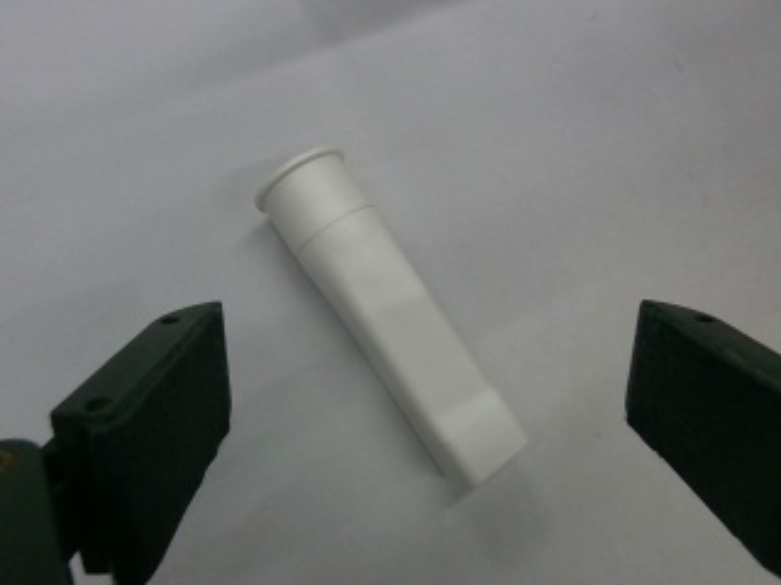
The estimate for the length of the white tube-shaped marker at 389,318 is 8.8 centimeters.
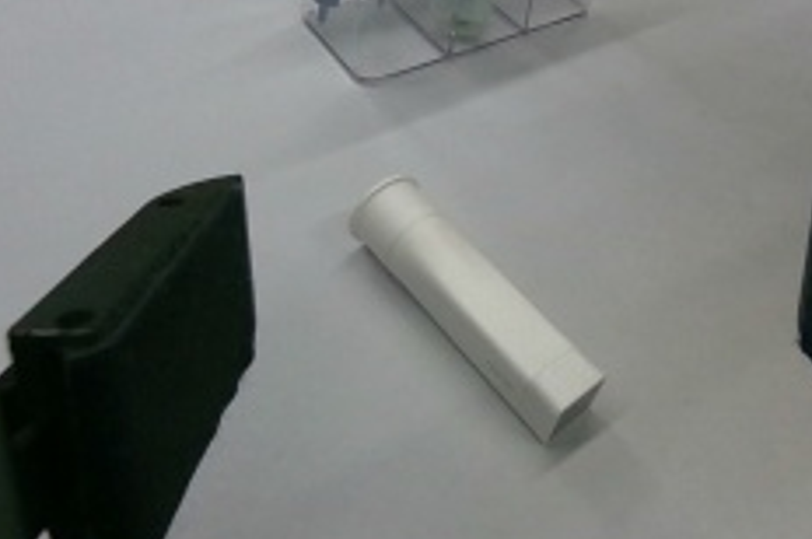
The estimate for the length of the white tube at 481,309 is 8.9 centimeters.
